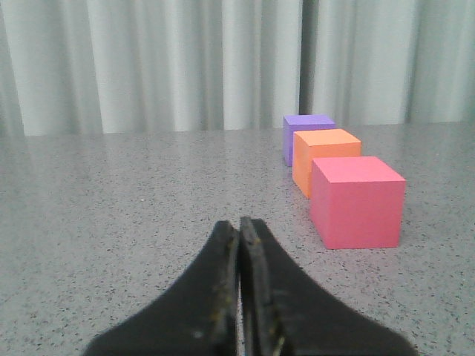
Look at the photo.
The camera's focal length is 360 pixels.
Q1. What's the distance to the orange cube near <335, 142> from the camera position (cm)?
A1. 38.7 centimeters

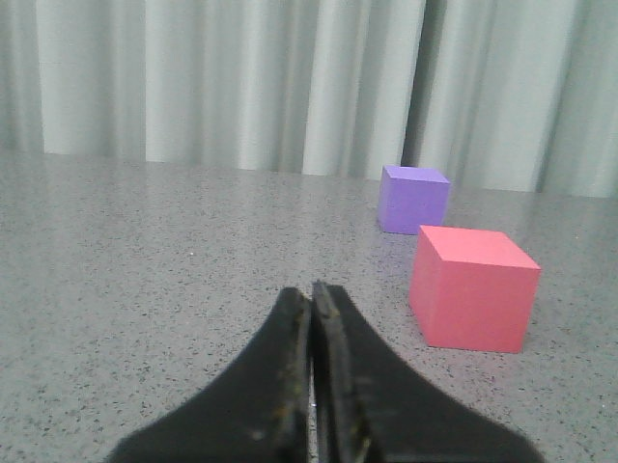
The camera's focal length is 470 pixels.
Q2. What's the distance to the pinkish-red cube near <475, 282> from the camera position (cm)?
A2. 28.8 centimeters

